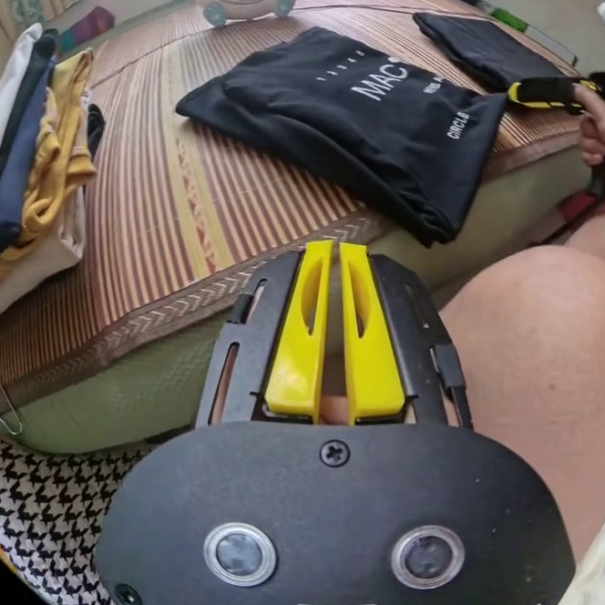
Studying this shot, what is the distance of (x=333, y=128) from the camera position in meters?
0.223

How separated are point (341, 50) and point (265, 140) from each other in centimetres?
26.4

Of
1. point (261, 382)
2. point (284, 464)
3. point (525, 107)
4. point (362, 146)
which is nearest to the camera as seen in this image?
point (284, 464)

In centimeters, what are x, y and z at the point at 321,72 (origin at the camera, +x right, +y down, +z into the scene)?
(1.6, -33.5, 27.9)

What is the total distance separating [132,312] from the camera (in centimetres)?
22.3

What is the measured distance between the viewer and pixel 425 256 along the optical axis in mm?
261

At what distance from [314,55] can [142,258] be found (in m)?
0.390

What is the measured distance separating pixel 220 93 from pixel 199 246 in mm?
210

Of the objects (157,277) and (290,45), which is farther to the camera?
(290,45)

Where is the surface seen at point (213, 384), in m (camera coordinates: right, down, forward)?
(-0.027, 0.025, 0.074)

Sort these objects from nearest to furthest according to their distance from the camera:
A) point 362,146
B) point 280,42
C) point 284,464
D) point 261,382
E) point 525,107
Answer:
point 284,464 → point 261,382 → point 362,146 → point 525,107 → point 280,42

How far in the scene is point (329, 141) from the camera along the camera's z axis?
21.9 centimetres

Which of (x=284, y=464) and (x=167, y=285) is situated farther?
(x=167, y=285)

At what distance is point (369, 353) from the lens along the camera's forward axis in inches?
3.07

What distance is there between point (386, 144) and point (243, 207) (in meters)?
0.177

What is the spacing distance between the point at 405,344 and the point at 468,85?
512 mm

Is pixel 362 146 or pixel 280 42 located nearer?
pixel 362 146

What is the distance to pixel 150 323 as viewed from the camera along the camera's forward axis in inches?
8.71

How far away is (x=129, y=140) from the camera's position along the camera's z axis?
27.9 cm

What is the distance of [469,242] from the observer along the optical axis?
0.892ft

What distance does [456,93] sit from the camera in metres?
0.253

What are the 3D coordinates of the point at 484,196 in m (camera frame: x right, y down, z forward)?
(0.222, -0.125, 0.243)

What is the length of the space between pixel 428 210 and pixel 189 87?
41.9 centimetres
